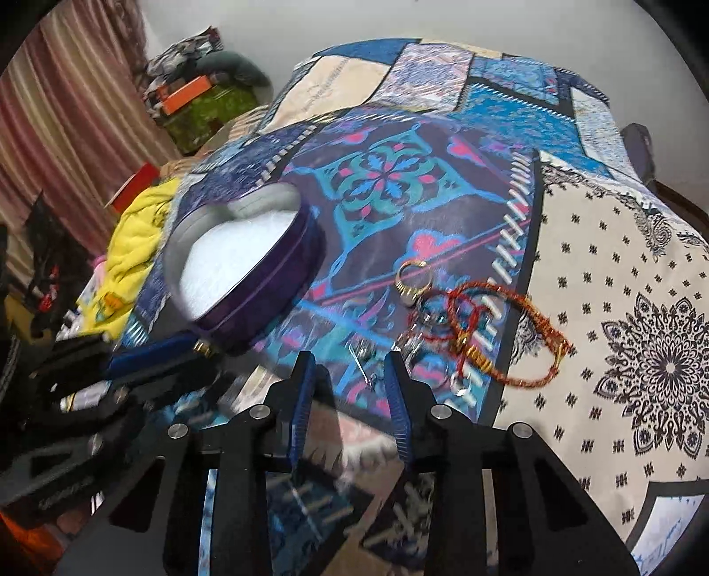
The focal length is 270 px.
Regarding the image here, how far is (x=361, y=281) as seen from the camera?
0.15m

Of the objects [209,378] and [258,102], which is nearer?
[209,378]

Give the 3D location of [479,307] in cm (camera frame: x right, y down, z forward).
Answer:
(6.9, 0.7, 12.9)

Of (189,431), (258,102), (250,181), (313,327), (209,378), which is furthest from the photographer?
(258,102)

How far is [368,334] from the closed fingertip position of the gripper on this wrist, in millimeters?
20

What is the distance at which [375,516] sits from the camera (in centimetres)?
8.1

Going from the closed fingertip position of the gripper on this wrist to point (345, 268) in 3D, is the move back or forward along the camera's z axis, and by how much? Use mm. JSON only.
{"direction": "forward", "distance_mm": 26}

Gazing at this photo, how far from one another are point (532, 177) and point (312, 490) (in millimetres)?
219

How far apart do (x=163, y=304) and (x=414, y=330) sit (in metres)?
0.17

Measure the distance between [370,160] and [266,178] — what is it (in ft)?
0.32

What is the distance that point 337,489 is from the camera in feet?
0.30

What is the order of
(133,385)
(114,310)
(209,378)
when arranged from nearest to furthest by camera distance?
(133,385), (209,378), (114,310)

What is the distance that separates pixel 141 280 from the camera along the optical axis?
1.211 feet

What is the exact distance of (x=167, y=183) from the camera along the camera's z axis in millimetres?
444

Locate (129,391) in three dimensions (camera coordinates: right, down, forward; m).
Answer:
(-0.090, 0.041, 0.082)

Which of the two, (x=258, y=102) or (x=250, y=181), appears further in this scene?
(x=258, y=102)

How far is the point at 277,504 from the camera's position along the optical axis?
9.1 centimetres

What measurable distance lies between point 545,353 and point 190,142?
6.104 ft

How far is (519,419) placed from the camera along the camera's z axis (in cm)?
9.3

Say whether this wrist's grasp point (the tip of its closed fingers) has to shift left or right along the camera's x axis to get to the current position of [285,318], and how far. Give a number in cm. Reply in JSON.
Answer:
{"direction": "left", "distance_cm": 3.4}

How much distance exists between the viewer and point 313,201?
0.621ft

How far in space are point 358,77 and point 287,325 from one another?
56.2 cm

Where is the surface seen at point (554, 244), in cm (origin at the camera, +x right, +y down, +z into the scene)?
(12.2, -2.8, 12.4)

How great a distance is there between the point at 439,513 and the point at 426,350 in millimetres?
84

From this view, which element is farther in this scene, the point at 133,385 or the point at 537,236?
the point at 537,236

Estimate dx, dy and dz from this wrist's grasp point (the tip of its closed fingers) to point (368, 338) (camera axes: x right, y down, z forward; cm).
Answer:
(1.0, -1.4, 0.4)

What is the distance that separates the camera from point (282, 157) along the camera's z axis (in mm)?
225
